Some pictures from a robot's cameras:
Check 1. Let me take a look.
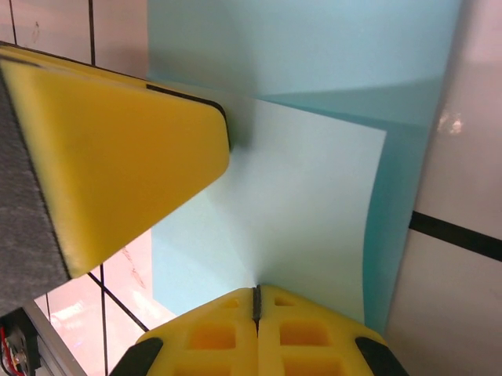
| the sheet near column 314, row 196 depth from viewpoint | 0.08 metres |
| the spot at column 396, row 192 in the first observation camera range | 0.07 metres |
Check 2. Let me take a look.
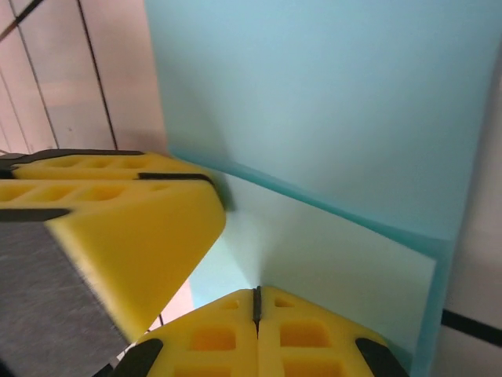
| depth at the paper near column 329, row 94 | 0.06 metres |
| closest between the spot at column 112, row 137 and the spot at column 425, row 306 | the spot at column 425, row 306 |
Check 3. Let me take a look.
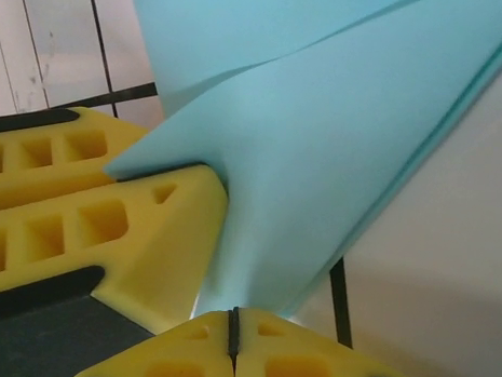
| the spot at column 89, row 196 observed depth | 0.09 metres |
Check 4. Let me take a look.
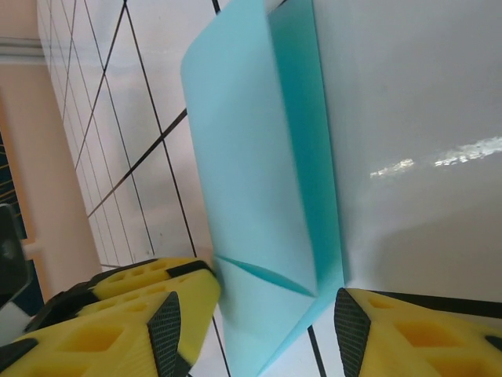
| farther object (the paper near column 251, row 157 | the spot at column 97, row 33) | the spot at column 97, row 33 |
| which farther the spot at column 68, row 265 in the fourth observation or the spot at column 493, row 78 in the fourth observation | the spot at column 68, row 265 in the fourth observation |
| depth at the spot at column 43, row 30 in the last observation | 0.58 metres |
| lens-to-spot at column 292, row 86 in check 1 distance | 0.08 metres |
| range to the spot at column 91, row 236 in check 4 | 0.66 metres |
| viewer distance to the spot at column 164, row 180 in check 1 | 0.06 metres |
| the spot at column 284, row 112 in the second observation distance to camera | 0.07 metres |
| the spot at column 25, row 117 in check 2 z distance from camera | 0.26 metres |
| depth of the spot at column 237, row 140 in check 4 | 0.14 metres |
